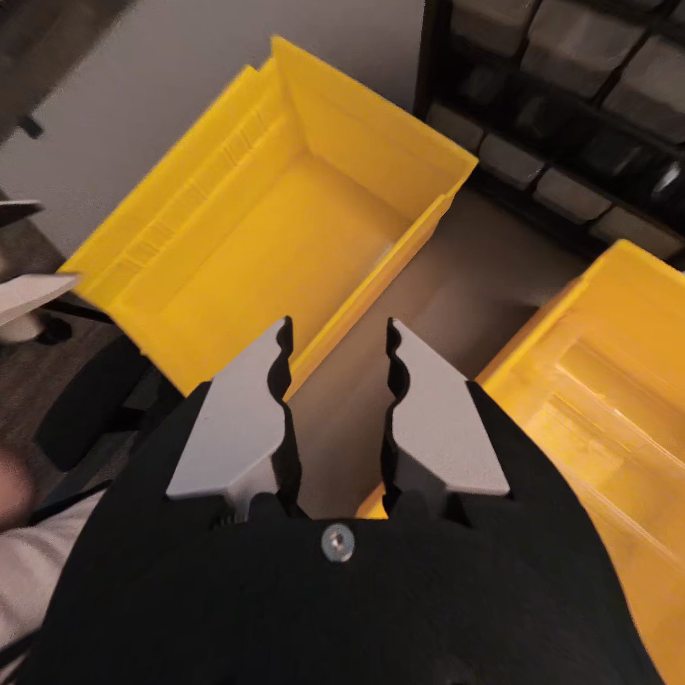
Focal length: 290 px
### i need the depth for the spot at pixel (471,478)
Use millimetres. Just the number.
64

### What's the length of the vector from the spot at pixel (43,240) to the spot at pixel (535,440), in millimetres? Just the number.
1903

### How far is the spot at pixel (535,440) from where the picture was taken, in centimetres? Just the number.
26.3

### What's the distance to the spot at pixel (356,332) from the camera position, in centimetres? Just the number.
30.1

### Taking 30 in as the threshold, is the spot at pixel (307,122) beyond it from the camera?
No

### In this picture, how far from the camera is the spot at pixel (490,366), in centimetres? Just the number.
24.2

